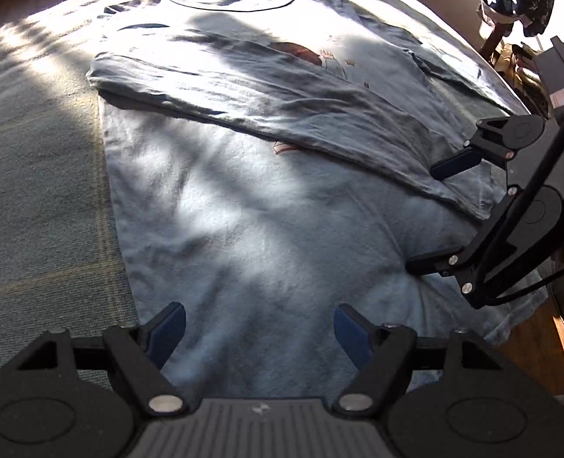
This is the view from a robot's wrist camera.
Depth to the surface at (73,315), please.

roughly 15.0 cm

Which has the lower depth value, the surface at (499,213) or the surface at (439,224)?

the surface at (499,213)

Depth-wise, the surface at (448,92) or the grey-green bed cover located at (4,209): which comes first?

the grey-green bed cover located at (4,209)

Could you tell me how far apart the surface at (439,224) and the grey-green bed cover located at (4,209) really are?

roughly 33.5 cm

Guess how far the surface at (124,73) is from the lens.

roughly 22.7 cm

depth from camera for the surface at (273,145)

roughly 23.6 cm

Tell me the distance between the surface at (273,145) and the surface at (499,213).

roughly 16.8 cm

